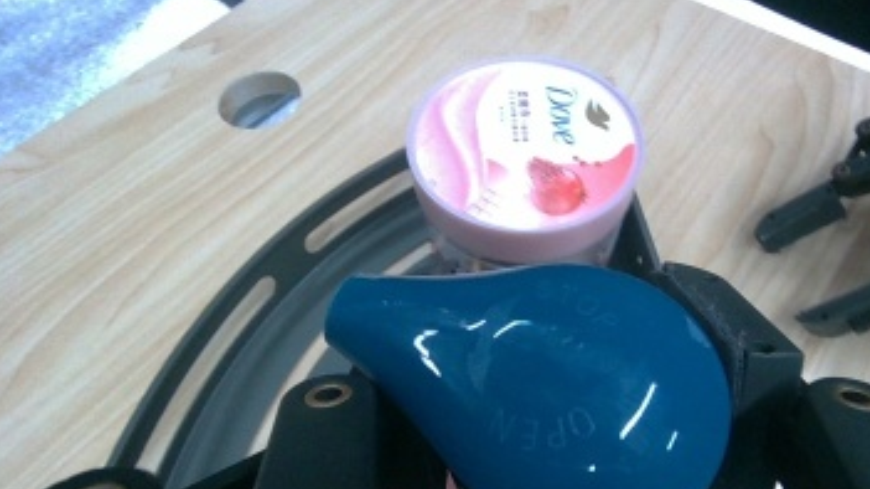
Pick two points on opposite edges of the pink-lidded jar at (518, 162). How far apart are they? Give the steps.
True size ≈ 9.1 cm
Edge pixels: (410, 162), (640, 162)
Size in pixels = 640 - 410 = 230 px
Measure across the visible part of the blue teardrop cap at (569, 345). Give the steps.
True size ≈ 3.8 cm
Edge pixels: (443, 462), (638, 281)
Size in pixels = √((638 - 443)² + (462 - 281)²) = 266 px
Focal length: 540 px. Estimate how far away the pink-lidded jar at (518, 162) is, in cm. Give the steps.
Distance from the camera = focal length × true size / size in pixels = 540 × 9.1 / 230 = 21.4 cm
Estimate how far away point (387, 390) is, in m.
0.079
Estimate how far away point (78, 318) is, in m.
0.258
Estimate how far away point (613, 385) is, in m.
0.069
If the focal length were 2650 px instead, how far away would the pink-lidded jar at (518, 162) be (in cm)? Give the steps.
Distance from the camera = focal length × true size / size in pixels = 2650 × 9.1 / 230 = 104.8 cm
